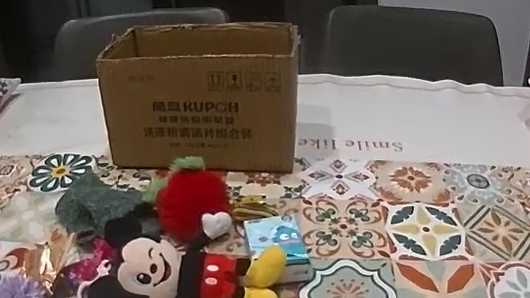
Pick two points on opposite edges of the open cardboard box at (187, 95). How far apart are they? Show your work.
Real size: about 23.6 cm
Edge pixels: (99, 93), (296, 99)
Apparent size = sqrt((296 - 99)^2 + (99 - 93)^2) = 197 px
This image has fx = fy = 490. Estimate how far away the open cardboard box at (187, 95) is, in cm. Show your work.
Distance = focal length * real size / apparent size = 490 * 23.6 / 197 = 58.7 cm
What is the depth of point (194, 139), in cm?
59.5
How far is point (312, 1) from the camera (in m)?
1.787
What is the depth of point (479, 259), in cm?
46.3
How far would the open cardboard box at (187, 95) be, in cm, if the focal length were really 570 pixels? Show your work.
Distance = focal length * real size / apparent size = 570 * 23.6 / 197 = 68.3 cm
